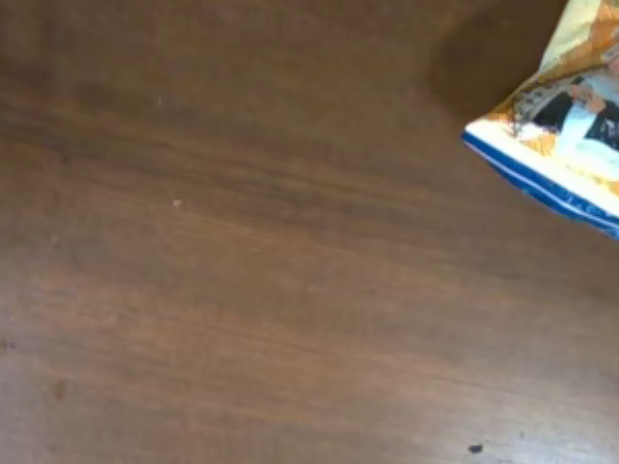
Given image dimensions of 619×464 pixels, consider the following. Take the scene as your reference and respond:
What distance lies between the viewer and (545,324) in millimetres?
350

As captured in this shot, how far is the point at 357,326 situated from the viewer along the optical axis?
348mm

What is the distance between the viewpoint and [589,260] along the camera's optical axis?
34.5 centimetres

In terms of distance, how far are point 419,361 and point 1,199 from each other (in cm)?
21.3

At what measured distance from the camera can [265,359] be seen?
0.349 meters

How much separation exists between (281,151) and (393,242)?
0.232ft

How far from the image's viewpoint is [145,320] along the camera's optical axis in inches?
13.60

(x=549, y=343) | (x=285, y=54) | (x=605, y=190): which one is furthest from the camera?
(x=549, y=343)

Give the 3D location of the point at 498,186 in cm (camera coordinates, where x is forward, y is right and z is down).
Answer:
(33.8, 9.8, -2.4)

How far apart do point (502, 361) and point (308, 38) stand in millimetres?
195

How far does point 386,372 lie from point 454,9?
18.8cm

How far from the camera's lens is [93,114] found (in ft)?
1.084

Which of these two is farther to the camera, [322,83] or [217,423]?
[217,423]

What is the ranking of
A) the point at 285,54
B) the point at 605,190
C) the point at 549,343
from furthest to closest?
the point at 549,343
the point at 285,54
the point at 605,190

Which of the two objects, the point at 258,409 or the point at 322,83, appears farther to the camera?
the point at 258,409

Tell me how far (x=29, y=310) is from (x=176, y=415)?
0.278 ft

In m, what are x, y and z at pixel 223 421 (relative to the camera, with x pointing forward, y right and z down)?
(0.354, -0.042, 0.098)

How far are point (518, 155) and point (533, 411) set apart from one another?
0.496 ft

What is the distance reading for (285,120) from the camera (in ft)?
1.088

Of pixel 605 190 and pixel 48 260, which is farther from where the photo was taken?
pixel 48 260

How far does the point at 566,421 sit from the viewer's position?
0.359 m

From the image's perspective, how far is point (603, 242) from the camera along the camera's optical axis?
343mm

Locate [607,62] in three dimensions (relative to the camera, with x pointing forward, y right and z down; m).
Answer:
(0.294, 0.138, -0.079)
